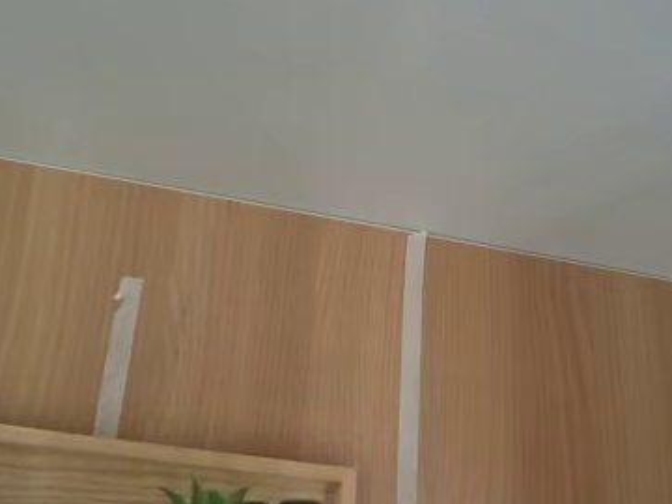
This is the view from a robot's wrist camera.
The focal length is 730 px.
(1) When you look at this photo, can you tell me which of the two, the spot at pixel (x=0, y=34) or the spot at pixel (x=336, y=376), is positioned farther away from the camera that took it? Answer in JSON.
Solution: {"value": "spot at pixel (x=336, y=376)"}
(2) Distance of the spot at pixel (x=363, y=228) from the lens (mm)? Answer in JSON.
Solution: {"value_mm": 448}
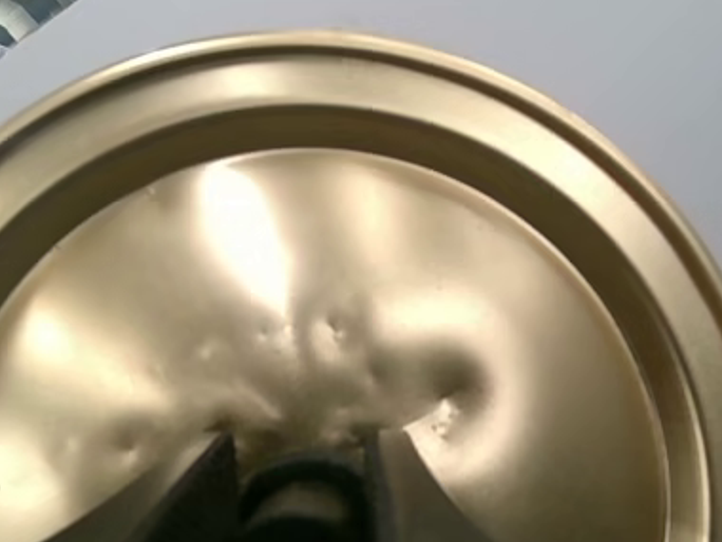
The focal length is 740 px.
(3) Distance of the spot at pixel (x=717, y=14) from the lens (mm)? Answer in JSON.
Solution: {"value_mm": 437}
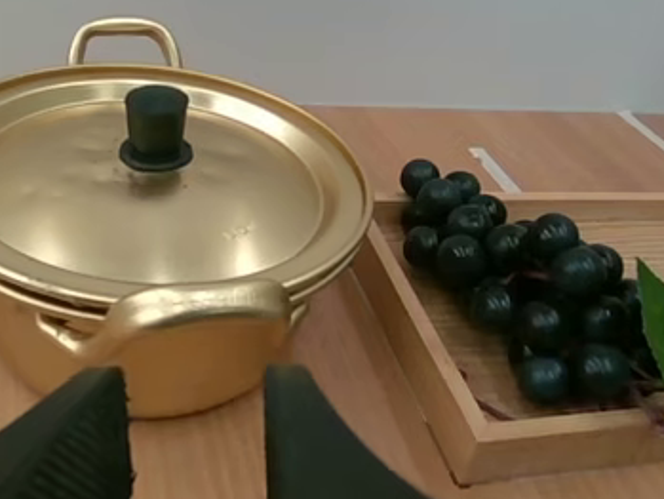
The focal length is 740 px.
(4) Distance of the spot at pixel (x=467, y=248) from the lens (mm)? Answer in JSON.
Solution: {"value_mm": 323}
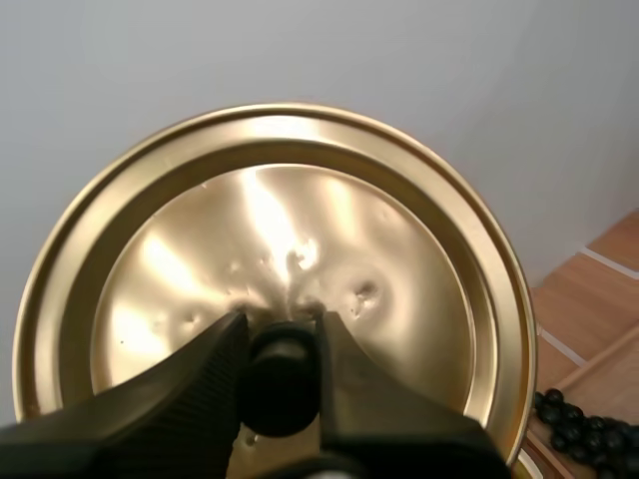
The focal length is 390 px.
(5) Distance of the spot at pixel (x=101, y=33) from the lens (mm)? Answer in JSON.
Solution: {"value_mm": 279}
